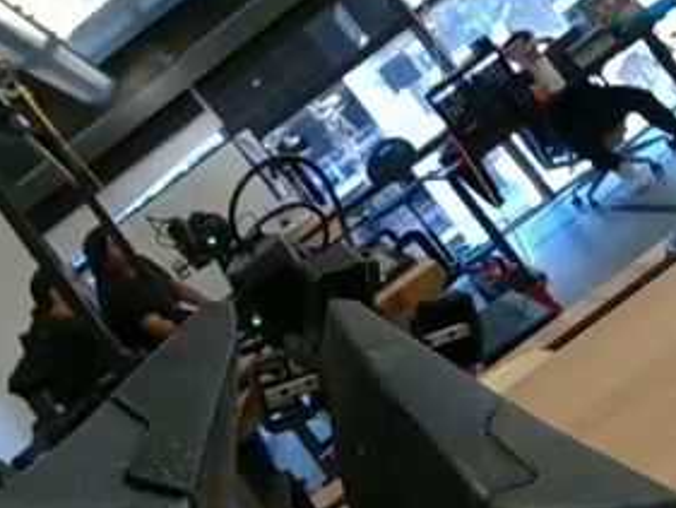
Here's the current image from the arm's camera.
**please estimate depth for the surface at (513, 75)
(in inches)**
The depth is 144.7in.

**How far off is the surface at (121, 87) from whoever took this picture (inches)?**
About 148.9in from the camera.

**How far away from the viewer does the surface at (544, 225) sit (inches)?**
Around 148.0in.

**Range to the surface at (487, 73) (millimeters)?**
Around 3698mm.

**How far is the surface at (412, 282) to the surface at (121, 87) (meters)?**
Close to 3.439m.

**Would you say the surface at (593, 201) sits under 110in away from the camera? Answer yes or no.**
No

